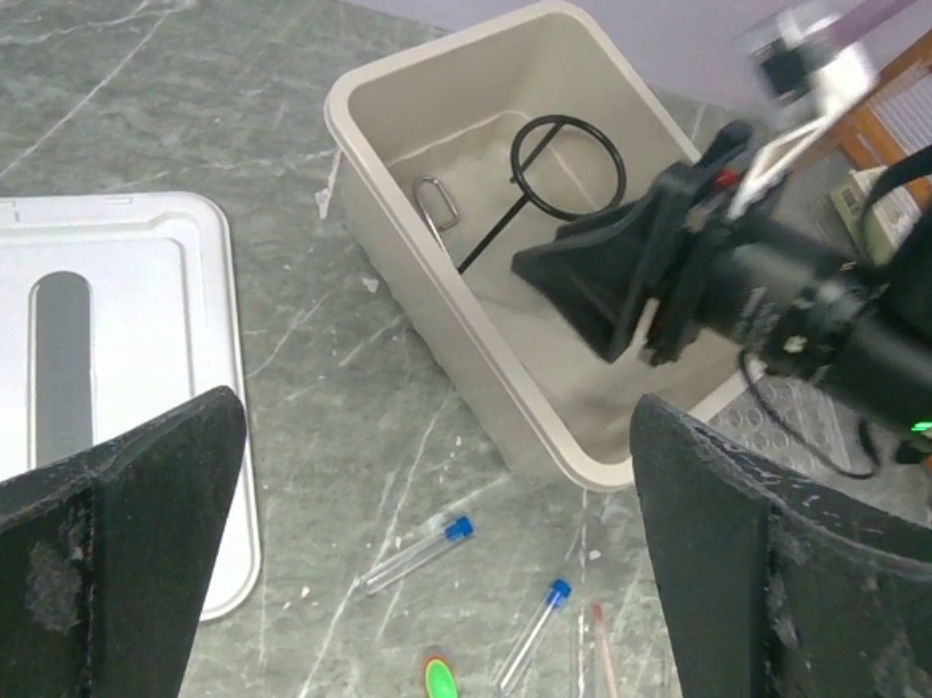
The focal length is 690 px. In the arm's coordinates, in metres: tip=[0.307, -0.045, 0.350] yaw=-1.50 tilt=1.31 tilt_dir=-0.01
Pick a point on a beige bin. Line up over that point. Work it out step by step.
Beige bin: pixel (429, 109)
Going straight down, the gripper lands at: (311, 544)
Error right in the picture ~ 0.047 m
Error up in the picture ~ 0.287 m
Picture right, in the arm's axes = (cos(yaw), sin(yaw)) = (cos(-1.50), sin(-1.50)) = (0.071, -0.997)
Picture up, in the arm's axes = (-sin(yaw), cos(yaw)) = (0.997, 0.071)
Move = error right * picture right + error up * picture up = 0.047 * (0.071, -0.997) + 0.287 * (0.997, 0.071) = (0.289, -0.026) m
New position = tip + move = (0.307, -0.045) + (0.289, -0.026) = (0.596, -0.071) m
Distance to move = sqrt(0.289**2 + (-0.026)**2) = 0.290 m
Lined up before the move (within 0.02 m)? 0.290 >= 0.02, so no
